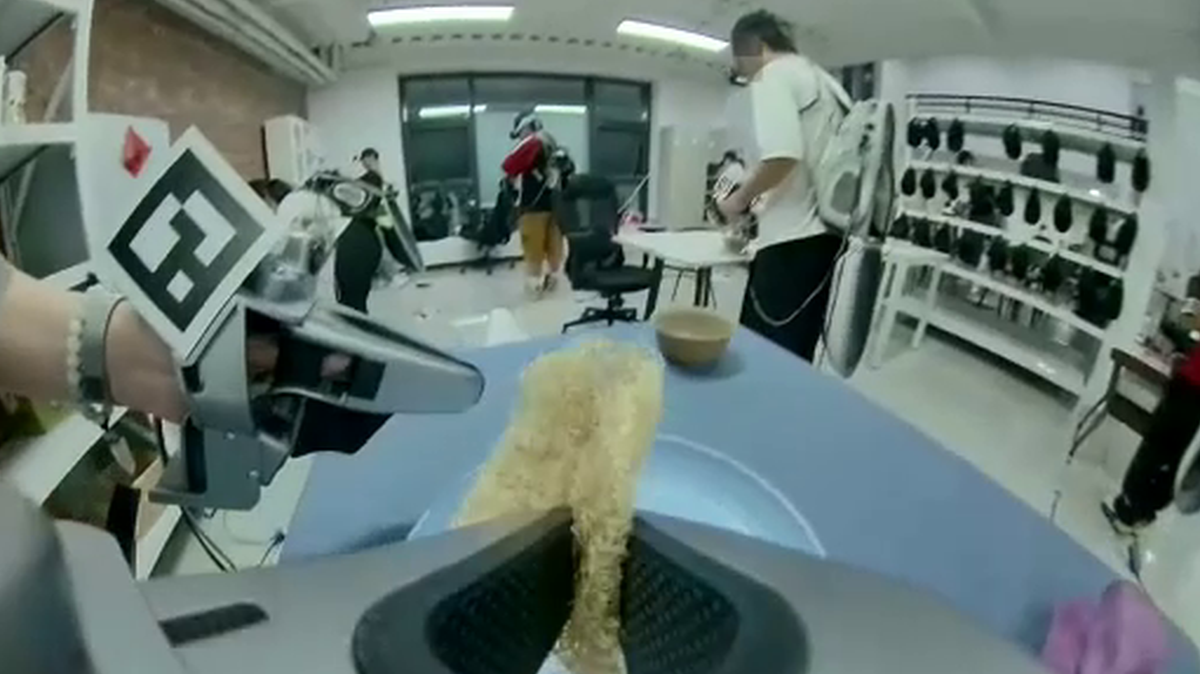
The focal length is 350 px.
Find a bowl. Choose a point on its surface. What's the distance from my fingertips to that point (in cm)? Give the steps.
Where the fingertips would meet: at (569, 501), depth ~ 10.7 cm
Bowl: at (682, 348), depth ~ 43.5 cm
Forward = object depth - fingertip depth = 43.5 - 10.7 = 32.8 cm
Right of the fingertips ~ 12.1 cm
Down from the fingertips ~ -3.6 cm
Total distance = sqrt(forward**2 + right**2 + down**2) = sqrt(32.8**2 + 12.1**2 + (-3.6)**2) = 35.1 cm
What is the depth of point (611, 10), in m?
2.685
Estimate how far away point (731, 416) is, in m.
0.350
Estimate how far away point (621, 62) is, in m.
3.953
